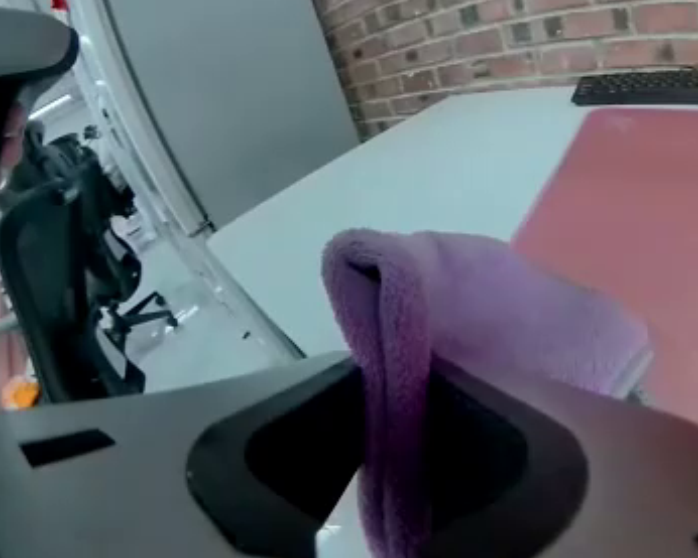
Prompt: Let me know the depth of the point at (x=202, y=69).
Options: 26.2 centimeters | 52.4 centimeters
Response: 52.4 centimeters

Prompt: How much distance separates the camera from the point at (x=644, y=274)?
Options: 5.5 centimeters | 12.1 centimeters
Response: 12.1 centimeters

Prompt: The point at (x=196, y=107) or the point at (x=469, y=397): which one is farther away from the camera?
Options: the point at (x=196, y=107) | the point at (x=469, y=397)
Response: the point at (x=196, y=107)

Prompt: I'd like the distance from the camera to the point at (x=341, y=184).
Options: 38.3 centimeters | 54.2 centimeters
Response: 38.3 centimeters

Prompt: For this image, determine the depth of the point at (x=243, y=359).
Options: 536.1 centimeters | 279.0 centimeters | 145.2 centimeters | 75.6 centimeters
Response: 145.2 centimeters

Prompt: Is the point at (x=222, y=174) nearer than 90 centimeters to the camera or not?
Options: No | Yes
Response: Yes

